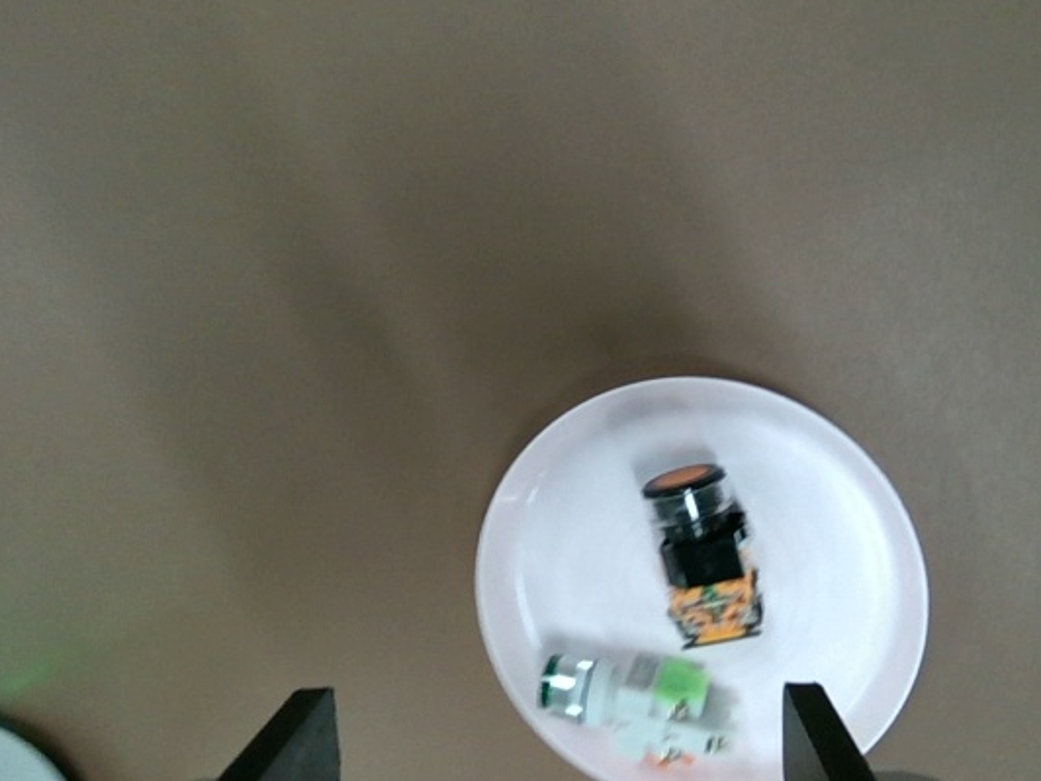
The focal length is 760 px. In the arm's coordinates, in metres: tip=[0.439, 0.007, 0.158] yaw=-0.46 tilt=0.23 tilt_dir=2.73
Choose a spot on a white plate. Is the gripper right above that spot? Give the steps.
White plate: at (568, 574)
Spot straight below the gripper: (659, 530)
Gap right in the picture ≈ -0.045 m
Gap up in the picture ≈ -0.029 m
Picture right, in the arm's axes = (cos(yaw), sin(yaw)) = (cos(-0.46), sin(-0.46)) = (0.896, -0.444)
Picture up, in the arm's axes = (-sin(yaw), cos(yaw)) = (0.444, 0.896)
Move = gap right × picture right + gap up × picture up = -0.045 × (0.896, -0.444) + (-0.029) × (0.444, 0.896) = (-0.053, -0.006) m
Target = tip + move = (0.439, 0.007) + (-0.053, -0.006) = (0.386, 0.001) m
Distance to move = √((-0.053)² + (-0.006)²) = 0.053 m
Lined up (within 0.02 m)? 0.053 ≥ 0.02, so no
